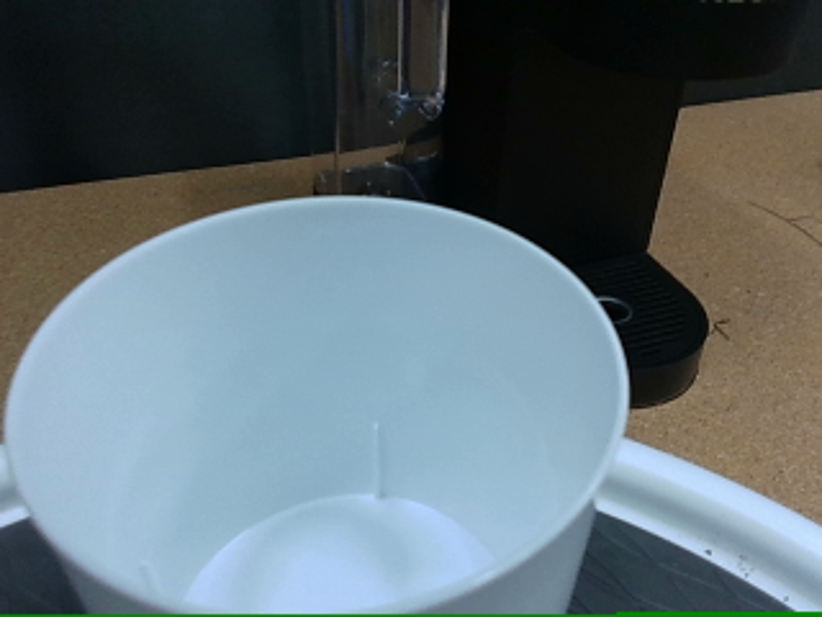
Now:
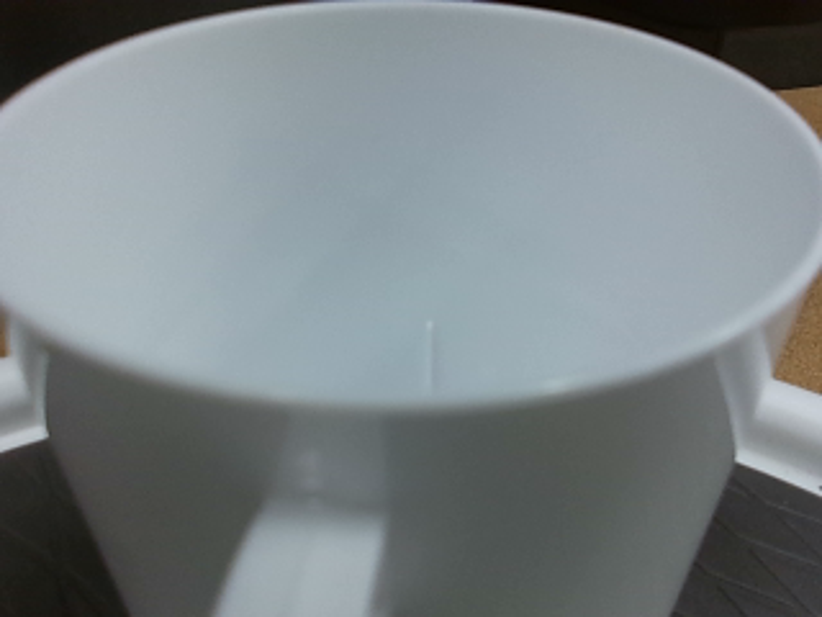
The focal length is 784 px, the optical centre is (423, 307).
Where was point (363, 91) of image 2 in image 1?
[316, 255]
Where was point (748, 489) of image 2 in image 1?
[644, 551]
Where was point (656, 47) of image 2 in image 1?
[535, 249]
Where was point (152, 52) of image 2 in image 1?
[146, 254]
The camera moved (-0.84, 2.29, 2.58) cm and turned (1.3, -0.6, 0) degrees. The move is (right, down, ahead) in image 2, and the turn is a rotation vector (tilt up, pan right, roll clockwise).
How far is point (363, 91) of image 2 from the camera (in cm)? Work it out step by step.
Match in image 1: (316, 255)
Lens distortion: small
With the camera's turn undone = (316, 255) rotated by (-1.3, 0.6, 0) degrees = (324, 273)
Parallax in y = 273 − 91 = 182 px
Pixels from centre = 273 − 307 = -34 px
Depth = (focal length × move down − pixels from centre × move ahead) ÷ parallax = (784 × 2.29 − (-34) × 2.58) ÷ 182 = (1795.36 − (-87.72)) ÷ 182 = 1883.08 ÷ 182 = 10.3 cm
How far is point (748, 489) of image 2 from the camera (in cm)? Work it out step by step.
Match in image 1: (644, 551)
Lens distortion: small
With the camera's turn undone = (644, 551) rotated by (-1.3, 0.6, 0) degrees = (655, 571)
Parallax in x = 655 − 748 = -93 px
Pixels from centre = 655 − 423 = 232 px
Depth = (focal length × move right − pixels from centre × move ahead) ÷ parallax = (784 × (-0.84) − 232 × 2.58) ÷ (-93) = (-658.56 − 598.56) ÷ (-93) = -1257.12 ÷ (-93) = 13.5 cm
